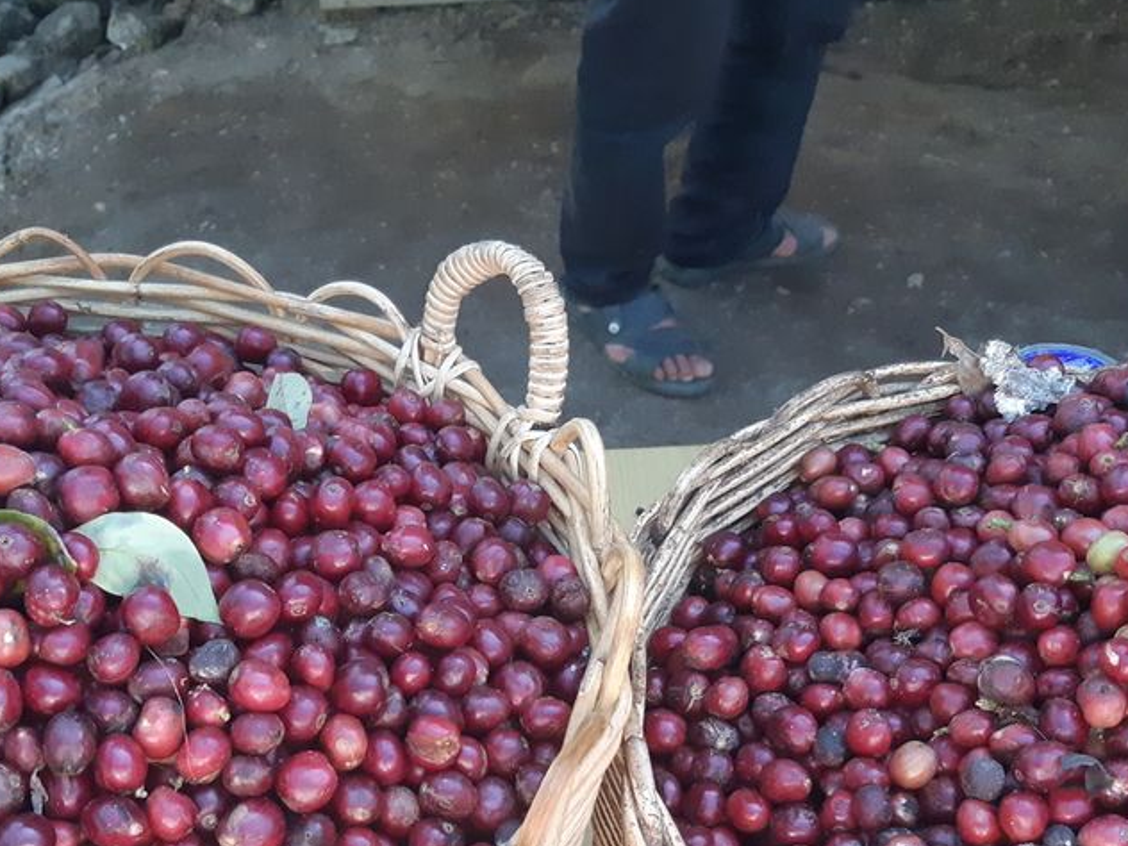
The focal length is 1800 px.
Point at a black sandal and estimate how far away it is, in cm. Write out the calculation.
Pixel: (766, 250)
Edges: (668, 279), (836, 229)
Apparent size = √((836 − 668)² + (279 − 229)²) = 175 px
Physical size ≈ 21.4 cm
Depth = focal length × physical size / apparent size = 1800 × 21.4 / 175 = 220.1 cm
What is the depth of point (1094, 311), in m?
2.104
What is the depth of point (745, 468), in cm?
104.8
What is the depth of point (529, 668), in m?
0.900
